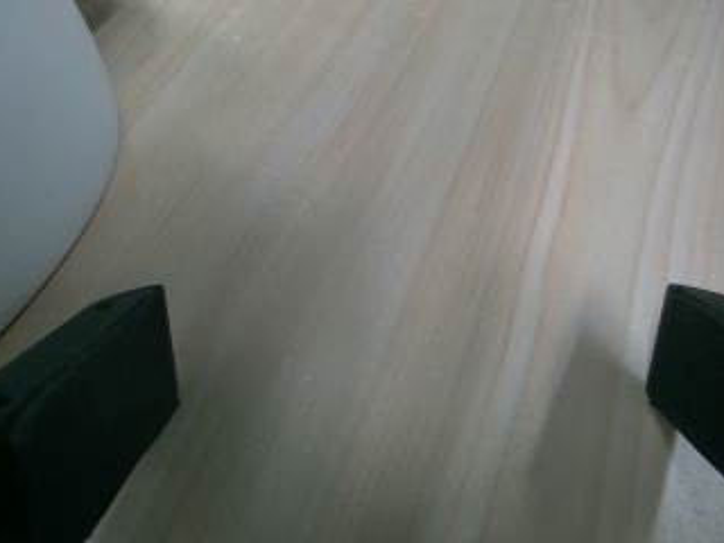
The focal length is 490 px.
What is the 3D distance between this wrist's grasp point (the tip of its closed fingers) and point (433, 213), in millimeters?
21

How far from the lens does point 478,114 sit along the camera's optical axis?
0.426 ft

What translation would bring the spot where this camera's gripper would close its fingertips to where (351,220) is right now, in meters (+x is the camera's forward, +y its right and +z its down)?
(0.002, -0.013, -0.018)

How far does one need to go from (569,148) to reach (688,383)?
70 millimetres

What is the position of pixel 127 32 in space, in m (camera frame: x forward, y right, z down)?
(0.143, -0.069, -0.070)

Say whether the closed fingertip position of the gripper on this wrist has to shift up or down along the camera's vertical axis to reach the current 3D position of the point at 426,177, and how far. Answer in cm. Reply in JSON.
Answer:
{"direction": "up", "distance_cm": 2.9}

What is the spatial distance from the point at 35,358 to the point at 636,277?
11.3cm

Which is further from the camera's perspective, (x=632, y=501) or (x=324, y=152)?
(x=324, y=152)

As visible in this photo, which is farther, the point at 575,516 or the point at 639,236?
the point at 639,236

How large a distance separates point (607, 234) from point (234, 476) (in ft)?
0.31

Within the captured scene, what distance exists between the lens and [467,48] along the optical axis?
14.1cm

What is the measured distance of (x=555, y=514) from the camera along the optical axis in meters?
0.09

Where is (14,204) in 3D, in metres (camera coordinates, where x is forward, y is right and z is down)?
(0.088, -0.063, -0.012)

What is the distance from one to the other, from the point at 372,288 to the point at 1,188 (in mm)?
71

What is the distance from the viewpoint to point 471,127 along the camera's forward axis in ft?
0.42

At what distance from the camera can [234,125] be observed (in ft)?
0.42

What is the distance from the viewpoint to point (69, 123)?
0.10 metres

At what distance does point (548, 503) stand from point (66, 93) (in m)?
0.12

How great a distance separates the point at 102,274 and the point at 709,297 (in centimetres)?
11.4

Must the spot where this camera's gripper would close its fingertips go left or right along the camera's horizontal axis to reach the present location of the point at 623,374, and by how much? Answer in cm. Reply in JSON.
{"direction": "right", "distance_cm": 4.2}

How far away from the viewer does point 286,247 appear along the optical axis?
0.11m

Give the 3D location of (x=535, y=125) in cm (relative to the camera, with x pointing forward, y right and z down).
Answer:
(12.8, 4.6, -3.8)

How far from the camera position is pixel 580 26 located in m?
0.15

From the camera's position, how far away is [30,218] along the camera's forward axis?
9.2 centimetres
